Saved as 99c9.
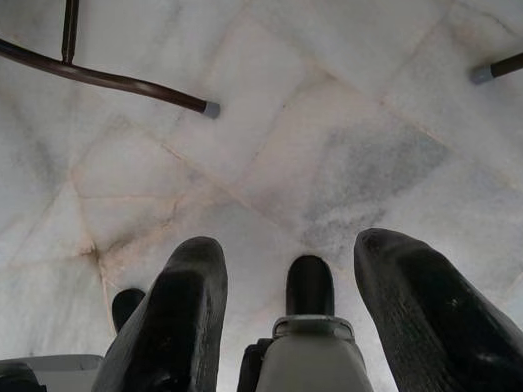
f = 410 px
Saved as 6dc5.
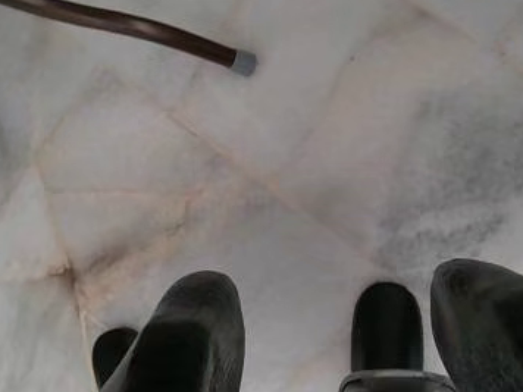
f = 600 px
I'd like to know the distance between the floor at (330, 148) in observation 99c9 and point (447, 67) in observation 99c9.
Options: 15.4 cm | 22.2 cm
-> 22.2 cm
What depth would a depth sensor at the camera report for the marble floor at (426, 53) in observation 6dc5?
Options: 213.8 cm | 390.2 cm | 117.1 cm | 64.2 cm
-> 64.2 cm
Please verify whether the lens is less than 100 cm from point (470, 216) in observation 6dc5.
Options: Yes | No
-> Yes
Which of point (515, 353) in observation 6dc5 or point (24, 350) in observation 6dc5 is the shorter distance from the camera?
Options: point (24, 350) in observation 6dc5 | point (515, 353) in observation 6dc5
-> point (515, 353) in observation 6dc5
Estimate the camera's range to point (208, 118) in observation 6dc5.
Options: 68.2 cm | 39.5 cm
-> 68.2 cm
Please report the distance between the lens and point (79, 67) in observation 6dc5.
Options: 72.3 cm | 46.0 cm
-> 72.3 cm
